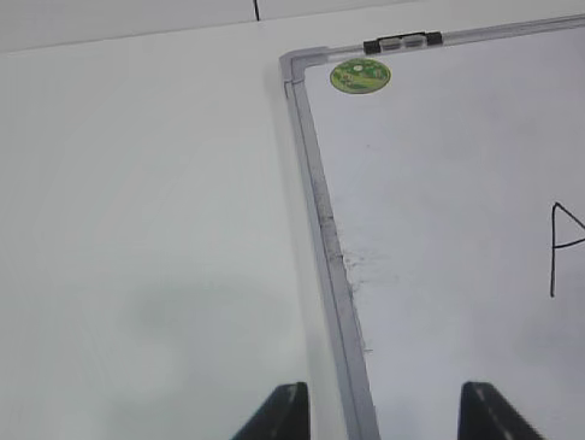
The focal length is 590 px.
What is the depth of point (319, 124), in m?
0.496
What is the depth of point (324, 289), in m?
0.388
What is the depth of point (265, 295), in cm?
38.8
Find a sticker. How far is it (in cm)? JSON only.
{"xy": [358, 75], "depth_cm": 53.7}
